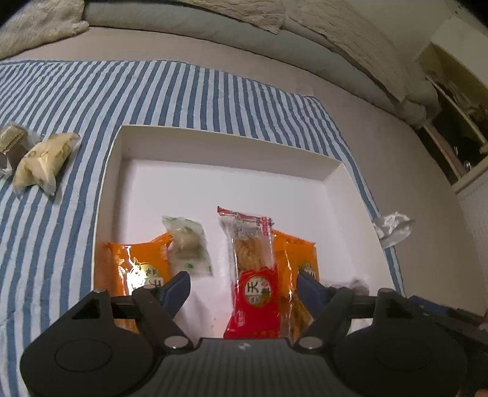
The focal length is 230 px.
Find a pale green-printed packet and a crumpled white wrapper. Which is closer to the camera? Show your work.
Pale green-printed packet: at (189, 244), depth ~ 20.4 cm
Crumpled white wrapper: at (393, 224), depth ~ 31.0 cm
Depths: 20.4 < 31.0
Answer: pale green-printed packet
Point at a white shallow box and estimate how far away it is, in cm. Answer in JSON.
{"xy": [225, 146], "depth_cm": 27.1}
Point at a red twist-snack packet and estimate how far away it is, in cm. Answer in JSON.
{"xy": [254, 274], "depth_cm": 20.3}
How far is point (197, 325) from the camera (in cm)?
18.9
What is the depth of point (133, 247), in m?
0.173
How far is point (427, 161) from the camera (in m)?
0.871
